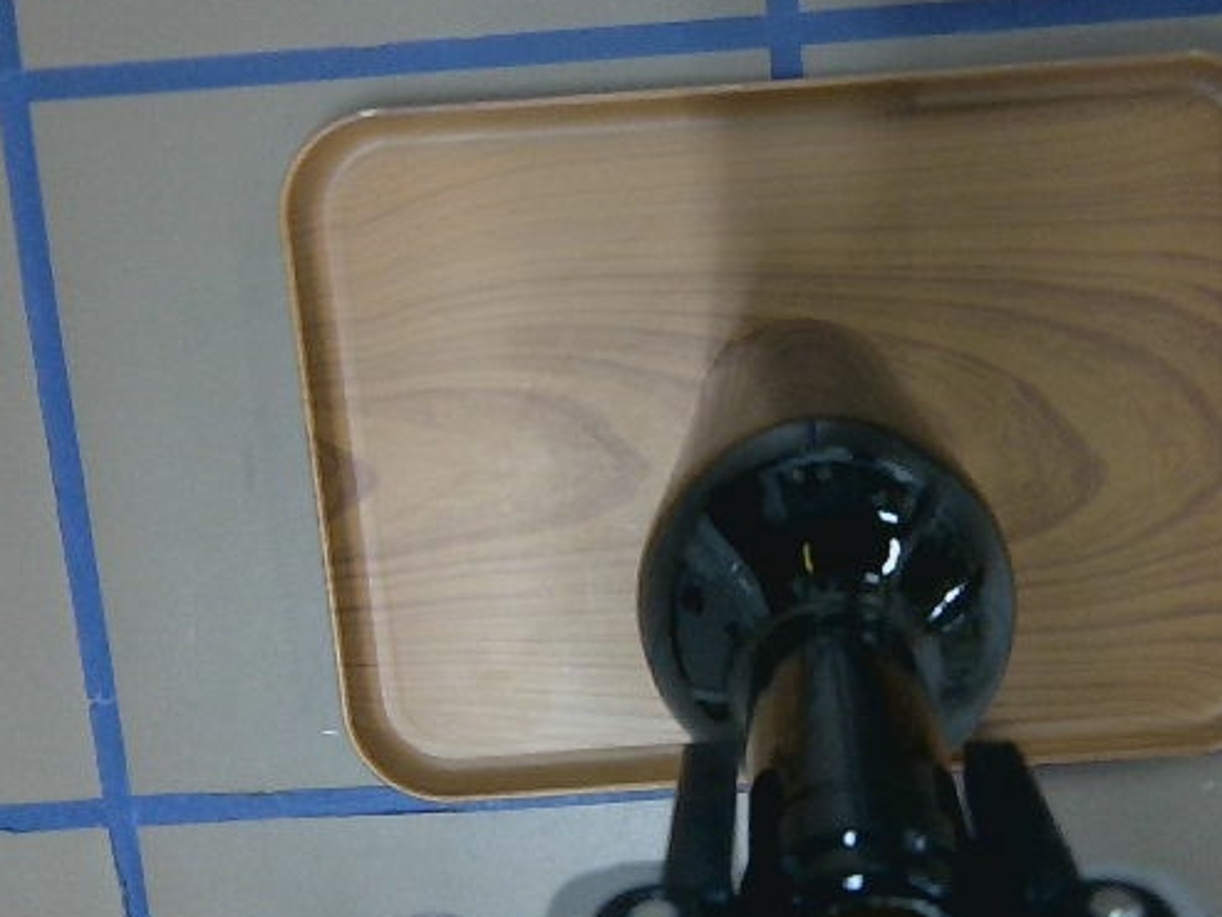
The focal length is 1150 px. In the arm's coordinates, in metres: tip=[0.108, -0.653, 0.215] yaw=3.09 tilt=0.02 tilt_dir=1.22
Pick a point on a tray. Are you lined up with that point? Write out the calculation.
Tray: at (1054, 239)
Spot straight below the gripper: (803, 495)
Error right in the picture ~ 0.080 m
Error up in the picture ~ 0.082 m
Picture right, in the arm's axes = (cos(yaw), sin(yaw)) = (cos(3.09), sin(3.09)) = (-0.999, 0.052)
Picture up, in the arm's axes = (-sin(yaw), cos(yaw)) = (-0.052, -0.999)
Move = error right * picture right + error up * picture up = 0.080 * (-0.999, 0.052) + 0.082 * (-0.052, -0.999) = (-0.084, -0.078) m
Goal = tip + move = (0.108, -0.653) + (-0.084, -0.078) = (0.024, -0.731) m
Distance to move = sqrt((-0.084)**2 + (-0.078)**2) = 0.115 m
Lined up (within 0.02 m)? 0.115 >= 0.02, so no
